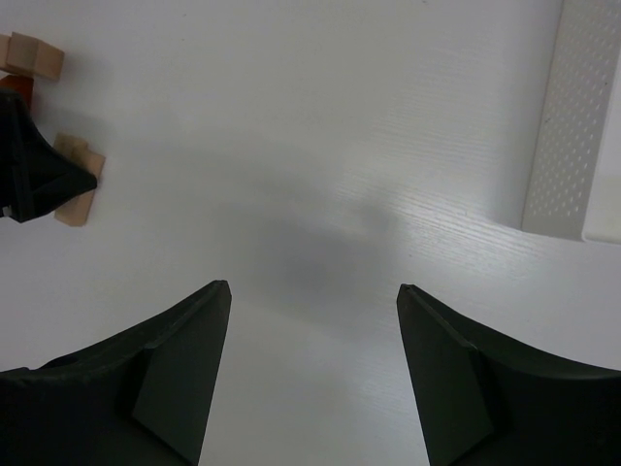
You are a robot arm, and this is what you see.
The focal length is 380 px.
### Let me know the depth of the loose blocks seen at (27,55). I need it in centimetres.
35.3 centimetres

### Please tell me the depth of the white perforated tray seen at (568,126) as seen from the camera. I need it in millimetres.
268 millimetres

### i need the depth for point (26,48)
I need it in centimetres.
35.3 centimetres

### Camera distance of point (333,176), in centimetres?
34.6 centimetres

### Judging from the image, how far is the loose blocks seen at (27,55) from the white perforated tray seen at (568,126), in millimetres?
466 millimetres

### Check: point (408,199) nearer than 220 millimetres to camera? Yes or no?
no

